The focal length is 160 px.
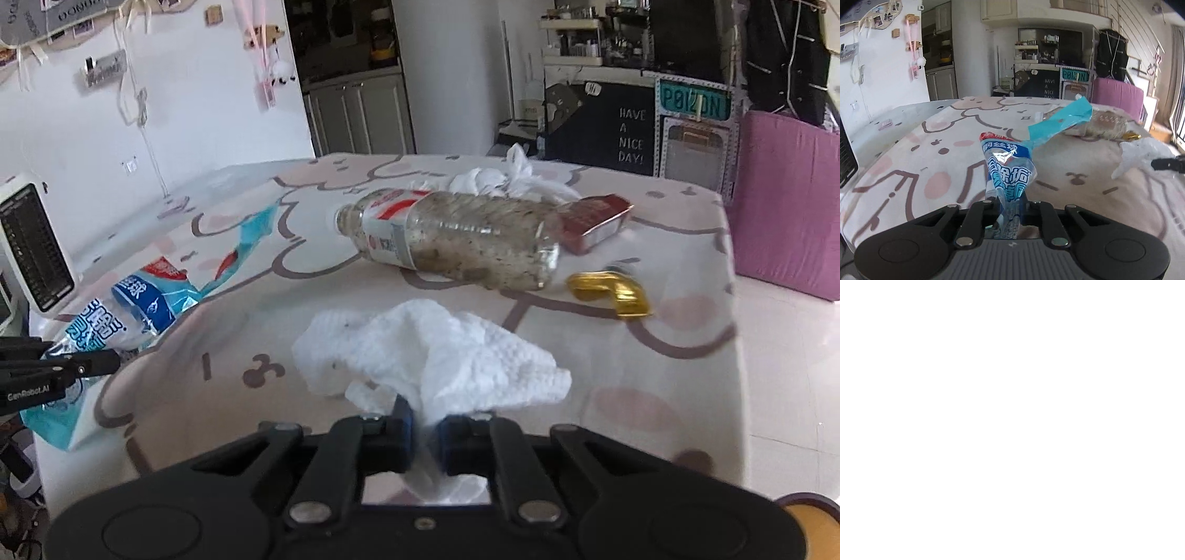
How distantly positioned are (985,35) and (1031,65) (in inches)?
31.64

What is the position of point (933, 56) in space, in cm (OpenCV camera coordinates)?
(-139.6, -179.7, 219.4)

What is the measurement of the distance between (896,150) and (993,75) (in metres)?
2.305

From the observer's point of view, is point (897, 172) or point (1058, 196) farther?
point (897, 172)

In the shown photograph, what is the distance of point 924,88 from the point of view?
102.5cm

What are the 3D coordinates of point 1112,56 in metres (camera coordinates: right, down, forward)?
(1.222, -1.223, 1.391)

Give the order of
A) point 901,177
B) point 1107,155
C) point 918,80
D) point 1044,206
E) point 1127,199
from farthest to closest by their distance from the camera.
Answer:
point 918,80 > point 1107,155 > point 901,177 > point 1127,199 > point 1044,206

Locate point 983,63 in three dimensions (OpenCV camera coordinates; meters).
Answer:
(-0.398, -1.297, 1.950)

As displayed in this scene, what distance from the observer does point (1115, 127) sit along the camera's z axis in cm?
31.2

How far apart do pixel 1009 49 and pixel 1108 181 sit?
2472mm

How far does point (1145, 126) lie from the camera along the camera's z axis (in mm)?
1792

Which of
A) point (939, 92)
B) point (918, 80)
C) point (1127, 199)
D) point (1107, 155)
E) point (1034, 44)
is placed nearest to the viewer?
point (1127, 199)

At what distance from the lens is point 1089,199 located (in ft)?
0.674

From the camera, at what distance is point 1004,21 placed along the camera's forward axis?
1557 mm

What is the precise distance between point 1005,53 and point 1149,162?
2512 mm

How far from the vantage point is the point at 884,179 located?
0.236m

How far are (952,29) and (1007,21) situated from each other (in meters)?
0.766

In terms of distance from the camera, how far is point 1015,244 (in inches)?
2.40

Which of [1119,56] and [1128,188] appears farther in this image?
[1119,56]

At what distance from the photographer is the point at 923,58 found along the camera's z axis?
87.5 cm

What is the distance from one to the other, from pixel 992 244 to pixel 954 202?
16.7 cm

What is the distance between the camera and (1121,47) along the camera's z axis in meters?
1.285

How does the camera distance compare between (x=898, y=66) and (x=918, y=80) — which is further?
(x=918, y=80)
